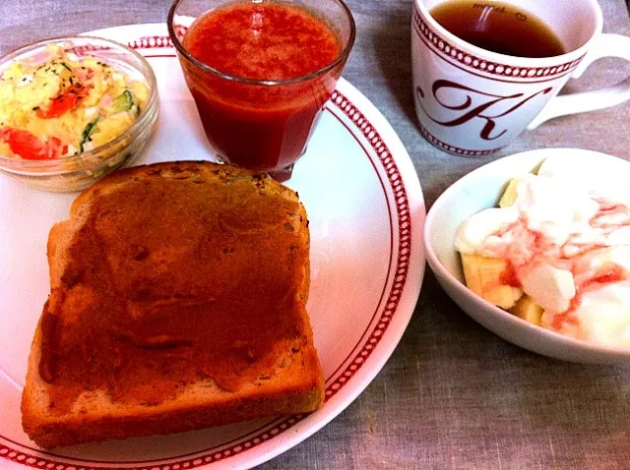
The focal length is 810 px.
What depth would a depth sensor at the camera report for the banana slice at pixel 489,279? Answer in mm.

Somewhere near 345 mm.

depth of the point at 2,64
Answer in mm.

416 mm or so.

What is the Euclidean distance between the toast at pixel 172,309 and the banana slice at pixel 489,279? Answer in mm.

133 mm

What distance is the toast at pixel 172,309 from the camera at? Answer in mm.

Roughly 328 mm.

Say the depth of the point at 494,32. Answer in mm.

It's about 412 mm away.

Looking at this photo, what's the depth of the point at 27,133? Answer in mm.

Roughly 388 mm from the viewpoint.

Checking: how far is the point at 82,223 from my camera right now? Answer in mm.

362 mm from the camera.

